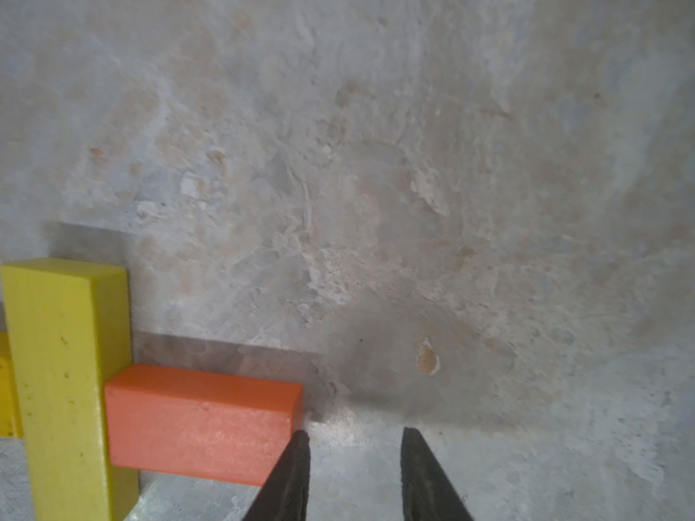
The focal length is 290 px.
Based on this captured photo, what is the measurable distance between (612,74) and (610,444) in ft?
0.366

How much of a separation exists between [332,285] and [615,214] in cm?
9.0

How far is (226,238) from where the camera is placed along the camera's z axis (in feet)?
0.324

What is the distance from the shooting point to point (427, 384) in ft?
0.327

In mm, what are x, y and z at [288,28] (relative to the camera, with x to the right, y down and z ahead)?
(-17, -62, 88)

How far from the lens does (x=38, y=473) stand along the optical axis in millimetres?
103

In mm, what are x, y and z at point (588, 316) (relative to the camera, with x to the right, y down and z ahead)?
(79, 17, 92)

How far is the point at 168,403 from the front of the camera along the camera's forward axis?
0.093 m

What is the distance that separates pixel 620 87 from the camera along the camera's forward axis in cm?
8.2

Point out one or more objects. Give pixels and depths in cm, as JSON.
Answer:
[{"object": "orange block", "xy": [199, 423], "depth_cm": 9.3}]

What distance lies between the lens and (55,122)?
0.322 feet

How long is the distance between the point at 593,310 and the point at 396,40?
0.323ft

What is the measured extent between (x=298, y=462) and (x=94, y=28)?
132 mm

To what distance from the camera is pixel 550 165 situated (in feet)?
0.284

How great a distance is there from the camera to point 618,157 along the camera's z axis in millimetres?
85
